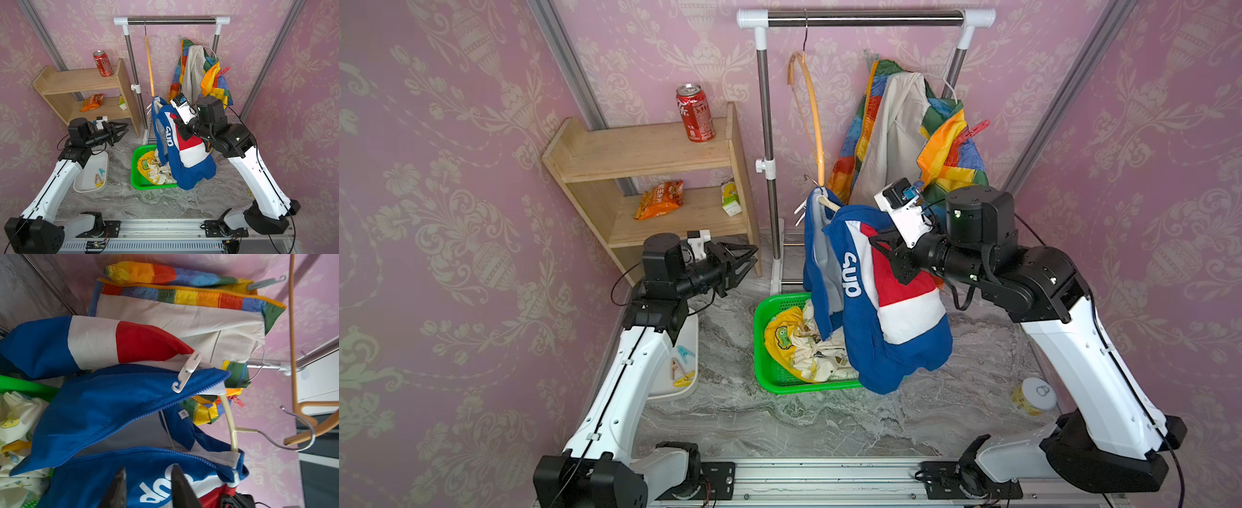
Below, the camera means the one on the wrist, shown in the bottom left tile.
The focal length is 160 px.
In gripper-forward terms, how far away is the pale clothespin at (188, 370) from the tips?
1) 254 mm 2) 125 mm
2) 125 mm
Along the hand's up/down axis, how far is the pale clothespin at (188, 370) from the gripper's pointing line in mm?
10 mm up
On which side, left or right, of the fingers is the pale clothespin at (188, 370)?
1) left 2) right
2) right
